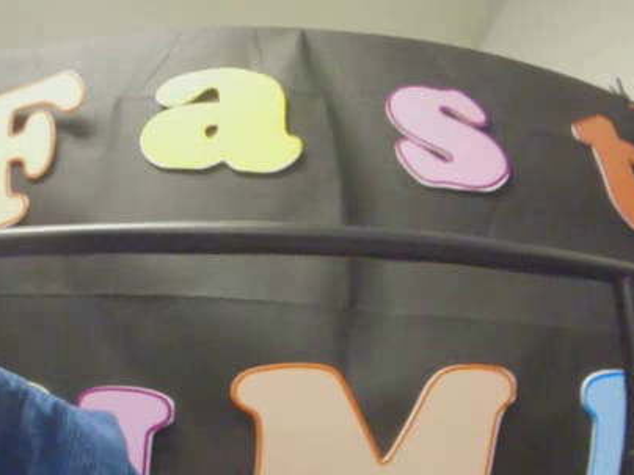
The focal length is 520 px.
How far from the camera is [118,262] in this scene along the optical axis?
0.614 meters

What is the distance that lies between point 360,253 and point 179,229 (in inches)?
3.62

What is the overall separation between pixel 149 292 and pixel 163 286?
2.0 centimetres

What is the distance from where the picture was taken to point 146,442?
49.6 centimetres

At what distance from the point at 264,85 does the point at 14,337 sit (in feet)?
2.021

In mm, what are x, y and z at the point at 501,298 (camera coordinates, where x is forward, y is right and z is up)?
(651, 256, -69)

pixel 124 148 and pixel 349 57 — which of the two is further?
pixel 349 57

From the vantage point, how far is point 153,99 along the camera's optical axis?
0.804m

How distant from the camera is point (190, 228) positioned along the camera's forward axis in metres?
0.242

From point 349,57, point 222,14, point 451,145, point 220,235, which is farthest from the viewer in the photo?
point 222,14

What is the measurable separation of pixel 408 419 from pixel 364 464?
0.079 meters

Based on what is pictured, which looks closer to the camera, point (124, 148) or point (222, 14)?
point (124, 148)

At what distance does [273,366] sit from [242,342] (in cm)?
5.9

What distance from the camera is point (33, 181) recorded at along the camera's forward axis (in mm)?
695

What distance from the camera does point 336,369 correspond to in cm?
56.9

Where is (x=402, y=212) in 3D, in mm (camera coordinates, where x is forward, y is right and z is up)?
(721, 125, 45)

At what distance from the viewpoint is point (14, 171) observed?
705 mm

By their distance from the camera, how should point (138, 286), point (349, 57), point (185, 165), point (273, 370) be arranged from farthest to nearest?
point (349, 57) → point (185, 165) → point (138, 286) → point (273, 370)

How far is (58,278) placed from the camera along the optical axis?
598 millimetres

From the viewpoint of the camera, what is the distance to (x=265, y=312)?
1.951ft

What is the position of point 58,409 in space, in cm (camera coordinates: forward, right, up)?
(27.0, -16.2, -12.5)

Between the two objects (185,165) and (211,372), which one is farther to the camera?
(185,165)

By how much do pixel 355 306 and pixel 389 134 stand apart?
349 mm
